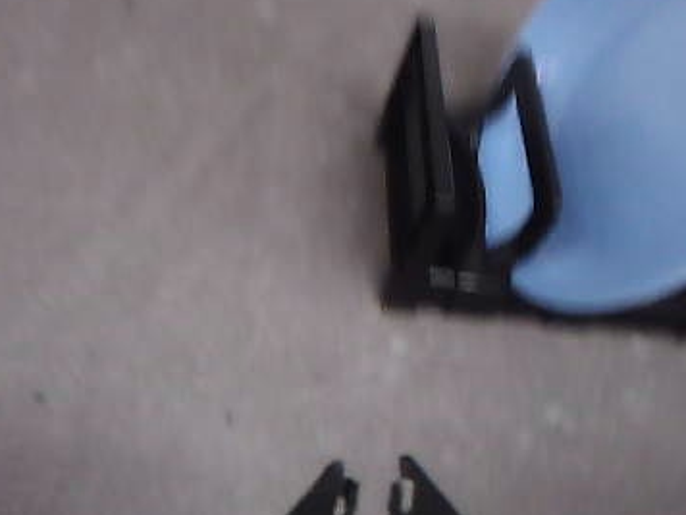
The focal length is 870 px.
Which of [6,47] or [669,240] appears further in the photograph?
[6,47]

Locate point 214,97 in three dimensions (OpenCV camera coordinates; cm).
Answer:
(-6.7, -8.4, 46.6)

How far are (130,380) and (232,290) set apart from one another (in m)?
0.063

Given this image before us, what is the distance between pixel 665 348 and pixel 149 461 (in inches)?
10.06

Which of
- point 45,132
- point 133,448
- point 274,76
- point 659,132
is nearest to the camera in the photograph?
point 133,448

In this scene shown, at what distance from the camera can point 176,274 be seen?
1.294 ft

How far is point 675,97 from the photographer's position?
386mm

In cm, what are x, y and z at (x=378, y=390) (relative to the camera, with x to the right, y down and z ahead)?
(1.6, 5.8, 38.1)

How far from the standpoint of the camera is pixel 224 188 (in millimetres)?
430

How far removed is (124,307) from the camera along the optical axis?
379 mm

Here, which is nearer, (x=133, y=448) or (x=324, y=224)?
(x=133, y=448)

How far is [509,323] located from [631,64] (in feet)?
0.447

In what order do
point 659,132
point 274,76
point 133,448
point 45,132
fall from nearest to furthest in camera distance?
point 133,448, point 659,132, point 45,132, point 274,76

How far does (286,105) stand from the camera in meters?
0.475

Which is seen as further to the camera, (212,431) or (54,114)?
(54,114)

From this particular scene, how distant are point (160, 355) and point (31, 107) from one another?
0.493 ft

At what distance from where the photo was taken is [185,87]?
1.525 ft

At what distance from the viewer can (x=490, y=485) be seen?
36.6 cm

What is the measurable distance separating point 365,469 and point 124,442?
0.317ft

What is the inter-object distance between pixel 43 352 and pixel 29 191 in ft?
0.275

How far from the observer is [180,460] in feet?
1.126

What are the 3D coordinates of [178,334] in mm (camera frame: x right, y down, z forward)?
(-70, 33, 376)

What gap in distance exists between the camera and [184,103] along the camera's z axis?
18.02 inches
